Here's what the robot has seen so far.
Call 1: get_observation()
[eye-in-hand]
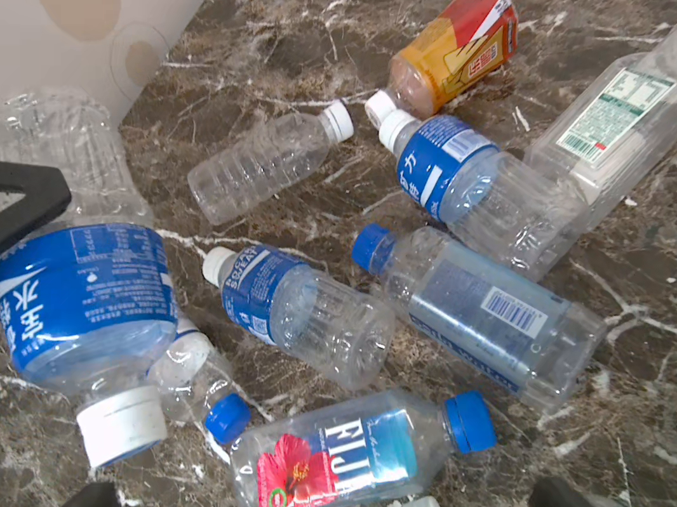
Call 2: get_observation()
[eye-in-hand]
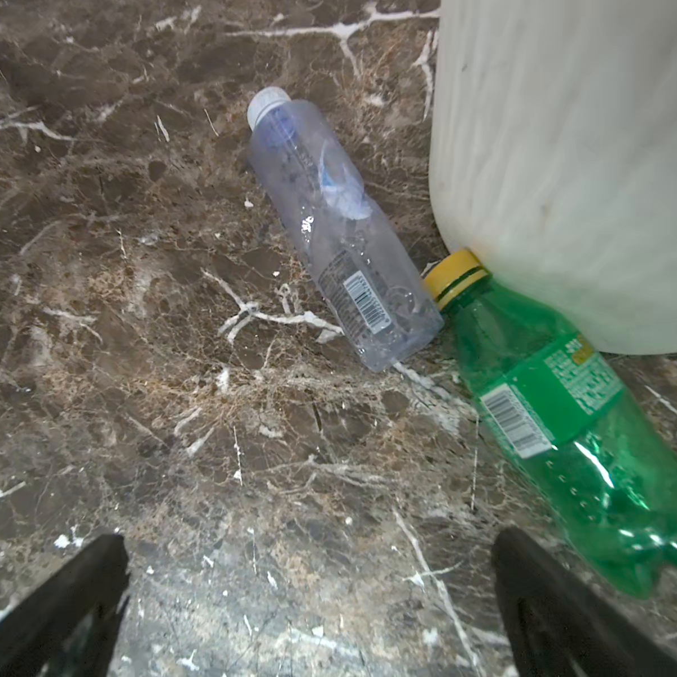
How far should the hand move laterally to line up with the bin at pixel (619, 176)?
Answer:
Measured left/right from the fingertips, the bin at pixel (619, 176) sits 8.4 cm to the right.
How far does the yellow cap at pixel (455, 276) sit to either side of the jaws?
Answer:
With respect to the gripper tips, the lateral displacement of the yellow cap at pixel (455, 276) is 7.8 cm to the right.
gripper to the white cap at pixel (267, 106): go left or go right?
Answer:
The white cap at pixel (267, 106) lies to the gripper's left.
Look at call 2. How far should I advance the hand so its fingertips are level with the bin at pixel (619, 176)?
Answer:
The bin at pixel (619, 176) lies ahead of the gripper tips, along the gripper axis, by 4.6 cm.
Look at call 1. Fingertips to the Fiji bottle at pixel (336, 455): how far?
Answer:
Measured at the fingertips, my distance to the Fiji bottle at pixel (336, 455) is 16.6 cm.
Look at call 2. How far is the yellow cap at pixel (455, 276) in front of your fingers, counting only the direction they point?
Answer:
Only counting the approach direction, the yellow cap at pixel (455, 276) is forward of the fingertip plane by 12.6 cm.
